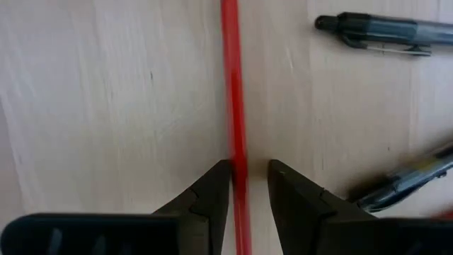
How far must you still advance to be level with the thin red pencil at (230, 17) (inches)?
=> 0.4 in
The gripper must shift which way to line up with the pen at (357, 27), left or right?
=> right
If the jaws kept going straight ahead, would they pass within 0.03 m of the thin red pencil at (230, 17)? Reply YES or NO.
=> NO
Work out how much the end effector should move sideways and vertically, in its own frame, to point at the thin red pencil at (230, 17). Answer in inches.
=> 0.4 in to the left; 2.6 in up
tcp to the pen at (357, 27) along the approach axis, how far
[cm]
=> 0.6 cm
